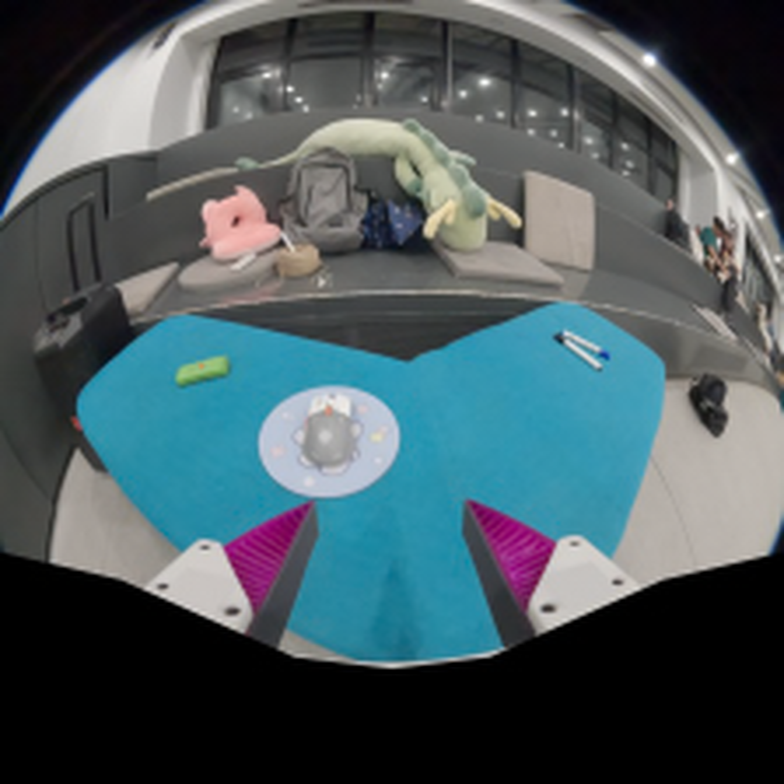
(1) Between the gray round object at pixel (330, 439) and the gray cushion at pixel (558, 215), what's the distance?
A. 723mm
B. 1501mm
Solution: B.
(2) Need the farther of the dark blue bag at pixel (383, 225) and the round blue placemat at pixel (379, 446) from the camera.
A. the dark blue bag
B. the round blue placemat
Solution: A.
